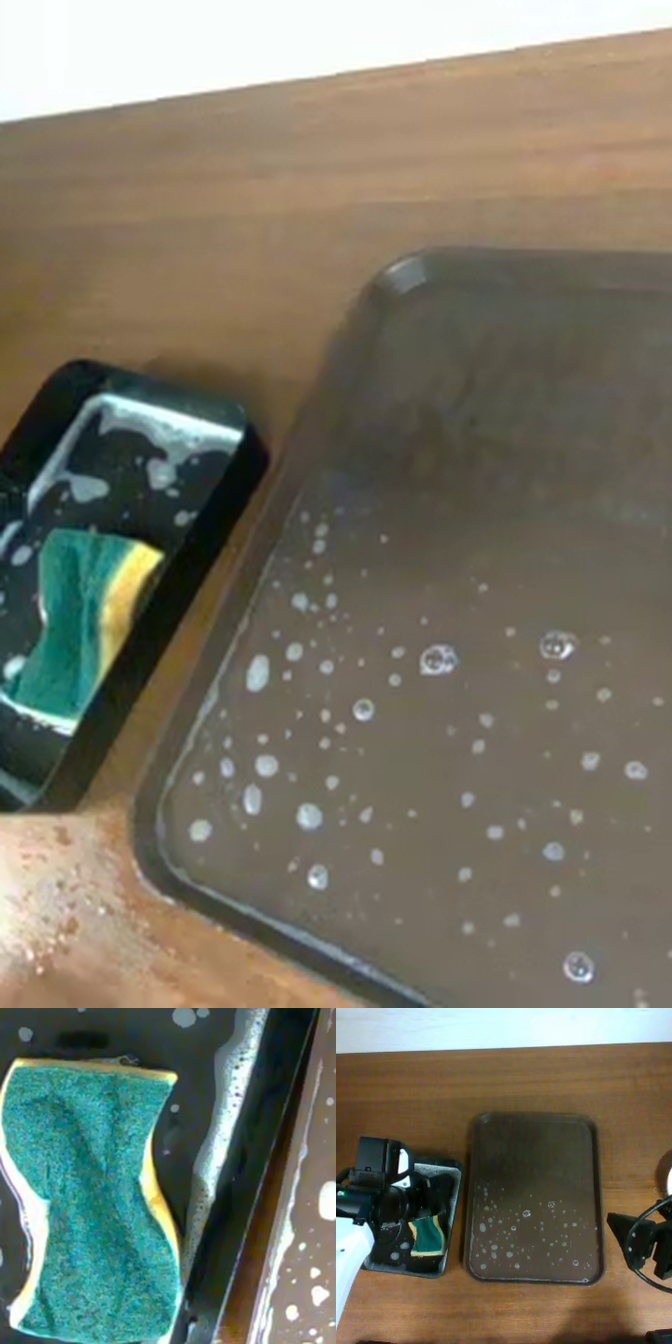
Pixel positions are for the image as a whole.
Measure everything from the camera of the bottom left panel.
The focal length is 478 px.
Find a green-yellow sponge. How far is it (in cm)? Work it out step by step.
Pixel: (91, 1202)
Edges: (18, 1203), (163, 1198)
Apparent size = sqrt((163 - 18)^2 + (1203 - 1198)^2) = 145 px
Physical size: about 6.0 cm
Distance = focal length * physical size / apparent size = 478 * 6.0 / 145 = 19.8 cm
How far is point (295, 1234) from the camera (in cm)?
25.4
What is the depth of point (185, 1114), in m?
0.228
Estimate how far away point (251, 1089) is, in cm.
23.1
